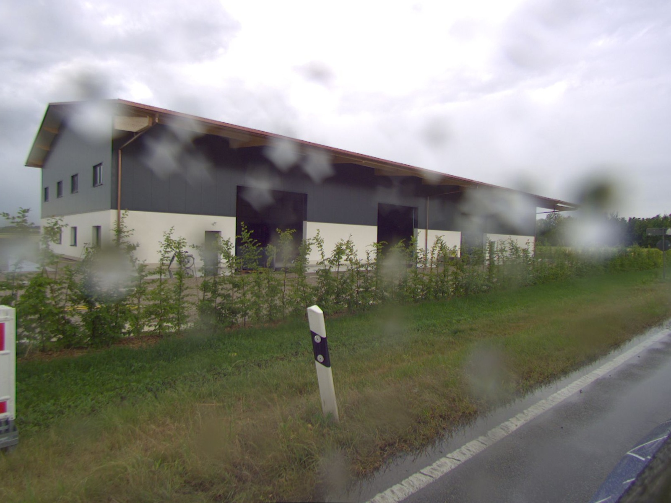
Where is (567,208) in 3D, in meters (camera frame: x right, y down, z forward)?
(30.44, -5.48, 57.16)

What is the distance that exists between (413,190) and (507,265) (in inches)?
956

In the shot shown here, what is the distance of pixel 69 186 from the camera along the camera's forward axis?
27469 mm

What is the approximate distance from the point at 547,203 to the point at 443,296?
53730 mm

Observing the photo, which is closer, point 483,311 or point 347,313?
point 347,313

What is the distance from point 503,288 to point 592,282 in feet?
24.1

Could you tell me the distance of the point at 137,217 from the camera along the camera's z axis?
857 inches

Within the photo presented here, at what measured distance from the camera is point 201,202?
80.0 ft

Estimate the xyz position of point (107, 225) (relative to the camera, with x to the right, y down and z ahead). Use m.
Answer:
(-12.06, -1.33, 21.17)

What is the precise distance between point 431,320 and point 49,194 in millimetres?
35507

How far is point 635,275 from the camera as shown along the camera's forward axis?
2477cm

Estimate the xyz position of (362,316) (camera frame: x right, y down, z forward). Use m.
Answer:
(0.60, 1.44, 9.61)

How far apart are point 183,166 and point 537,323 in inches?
807

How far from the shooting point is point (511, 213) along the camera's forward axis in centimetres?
5400

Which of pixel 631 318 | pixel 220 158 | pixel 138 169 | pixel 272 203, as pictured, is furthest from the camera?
pixel 272 203

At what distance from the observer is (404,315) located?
1021cm

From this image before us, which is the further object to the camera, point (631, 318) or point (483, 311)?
point (483, 311)

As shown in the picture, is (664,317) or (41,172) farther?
(41,172)

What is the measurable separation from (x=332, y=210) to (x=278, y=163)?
5.90 m

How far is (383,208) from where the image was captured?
231ft

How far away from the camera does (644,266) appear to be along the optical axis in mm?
30978

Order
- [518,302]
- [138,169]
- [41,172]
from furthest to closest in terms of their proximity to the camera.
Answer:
[41,172]
[138,169]
[518,302]

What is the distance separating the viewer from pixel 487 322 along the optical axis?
30.2 ft
